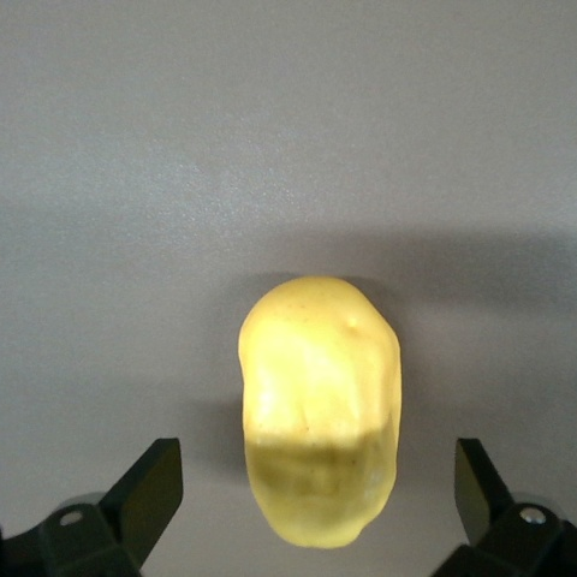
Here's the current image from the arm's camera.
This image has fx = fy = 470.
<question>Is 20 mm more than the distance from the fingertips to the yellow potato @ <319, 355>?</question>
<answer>no</answer>
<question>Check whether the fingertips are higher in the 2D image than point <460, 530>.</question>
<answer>yes</answer>
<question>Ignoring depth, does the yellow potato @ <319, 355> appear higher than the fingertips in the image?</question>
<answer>yes</answer>
